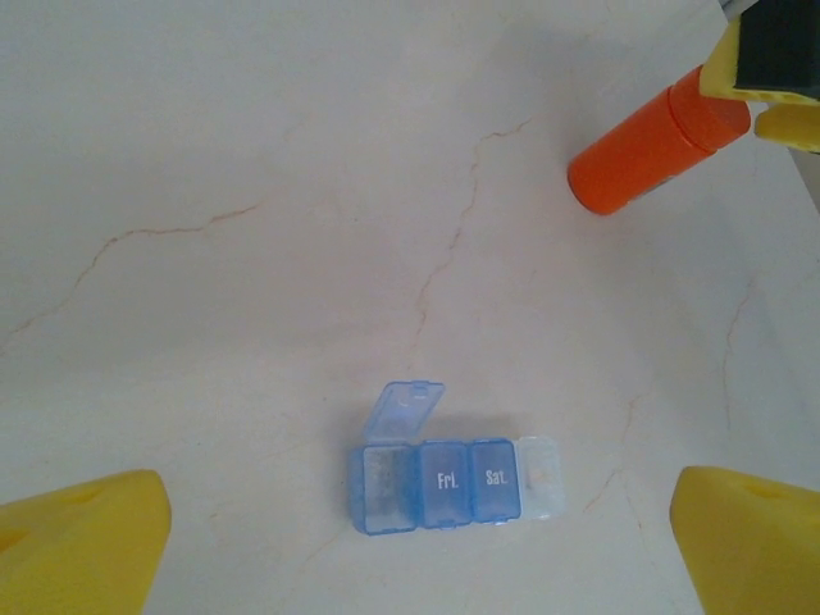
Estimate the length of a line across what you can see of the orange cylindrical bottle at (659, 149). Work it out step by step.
True size ~ 4.9 cm
Opposite edges: (634, 113), (677, 173)
Apparent size = sqrt((677 - 634)**2 + (173 - 113)**2) = 74 px
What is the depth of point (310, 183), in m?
0.280
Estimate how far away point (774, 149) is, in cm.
57.1
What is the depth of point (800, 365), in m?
0.451
